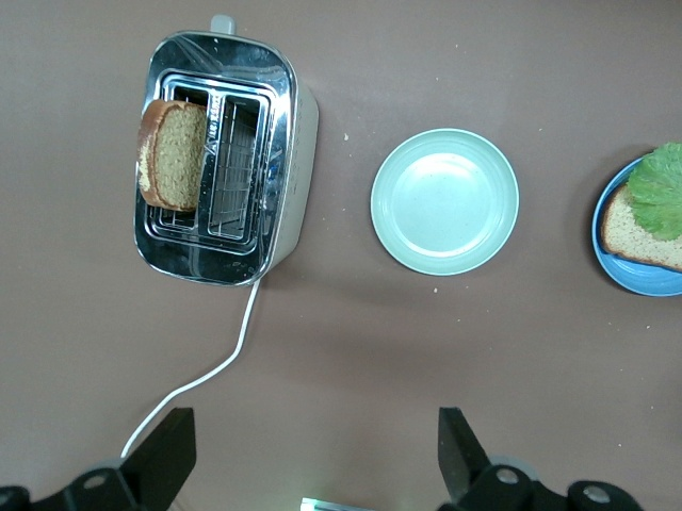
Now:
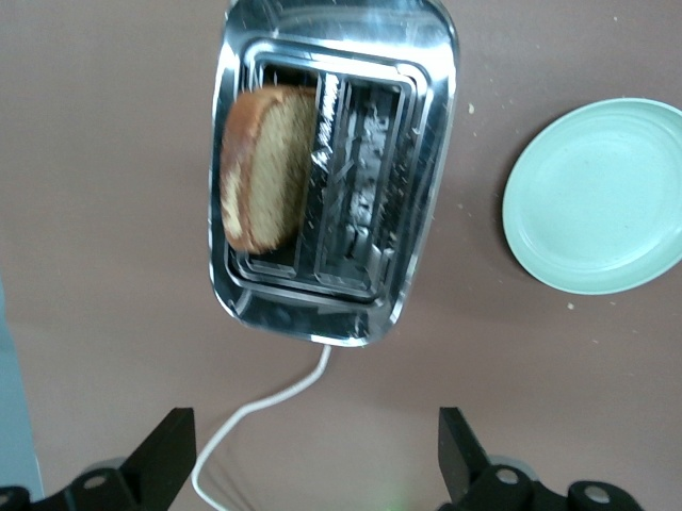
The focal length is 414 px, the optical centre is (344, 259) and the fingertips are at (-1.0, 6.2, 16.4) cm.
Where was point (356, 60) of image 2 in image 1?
[230, 85]
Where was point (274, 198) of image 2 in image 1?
[179, 172]
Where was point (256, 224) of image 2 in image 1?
[161, 183]
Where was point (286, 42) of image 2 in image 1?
[187, 74]
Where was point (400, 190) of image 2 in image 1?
[262, 168]
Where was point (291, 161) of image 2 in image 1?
[194, 152]
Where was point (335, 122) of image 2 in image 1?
[219, 123]
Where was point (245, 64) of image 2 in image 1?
[163, 87]
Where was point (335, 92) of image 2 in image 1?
[218, 104]
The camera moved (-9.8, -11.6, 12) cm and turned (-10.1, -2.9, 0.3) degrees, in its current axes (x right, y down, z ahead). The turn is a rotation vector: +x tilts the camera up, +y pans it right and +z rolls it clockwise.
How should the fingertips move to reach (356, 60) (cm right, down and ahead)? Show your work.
Match in image 1: (230, 85)
Lens distortion: small
Without the rotation = (230, 85) rotated by (10.1, 2.9, -0.3) degrees = (241, -5)
Shift in x = 241 − 356 = -115 px
Pixels from centre = 241 − 344 = -103 px
Depth = (focal length × move right − pixels from centre × move ahead) / shift = (414 × (-9.8) − (-103) × 12) / (-115) = (-4057.2 − (-1236)) / (-115) = -2821.2 / (-115) = 24.5 cm
Right of the camera = (x − centre x) × depth / focal length = (356 − 344) × 24.5 / 414 = 0.7 cm
Down from the camera = (y − centre y) × depth / focal length = (60 − 259) × 24.5 / 414 = -11.8 cm
Offset = (right, down, depth) − fingertips = (0.7, -11.8, 24.5) − (-1.0, 6.2, 16.4) = (1.7, -18.0, 8.1) cm
Would closing now pinch that exact spot? no
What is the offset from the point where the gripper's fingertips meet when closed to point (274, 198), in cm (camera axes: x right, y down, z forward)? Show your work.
Match in image 1: (179, 172)
Lens distortion: small
Without the rotation = (179, 172) rotated by (10.1, 2.9, -0.3) degrees = (194, 95)
Shift in y = 95 − 198 = -103 px
Pixels from centre = 95 − 259 = -164 px
Depth = (focal length × move down − pixels from centre × move ahead) / shift = (414 × (-11.6) − (-164) × 12) / (-103) = (-4802.4 − (-1968)) / (-103) = -2834.4 / (-103) = 27.5 cm
Right of the camera = (x − centre x) × depth / focal length = (274 − 344) × 27.5 / 414 = -4.6 cm
Down from the camera = (y − centre y) × depth / focal length = (198 − 259) × 27.5 / 414 = -4.1 cm
Offset = (right, down, depth) − fingertips = (-4.6, -4.1, 27.5) − (-1.0, 6.2, 16.4) = (-3.6, -10.3, 11.1) cm
Would closing now pinch that exact spot? no
